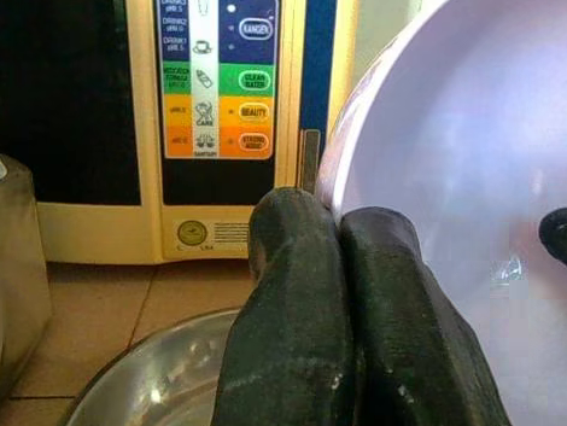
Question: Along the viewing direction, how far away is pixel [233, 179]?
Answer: 30.9 centimeters

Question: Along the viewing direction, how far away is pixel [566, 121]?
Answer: 16.2 centimeters

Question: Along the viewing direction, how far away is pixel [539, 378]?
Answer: 16.5 centimeters

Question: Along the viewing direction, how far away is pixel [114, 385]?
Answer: 22.0 centimeters

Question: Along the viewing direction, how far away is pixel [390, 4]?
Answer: 43.6 centimeters

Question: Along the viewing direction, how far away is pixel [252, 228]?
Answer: 10.0 centimeters

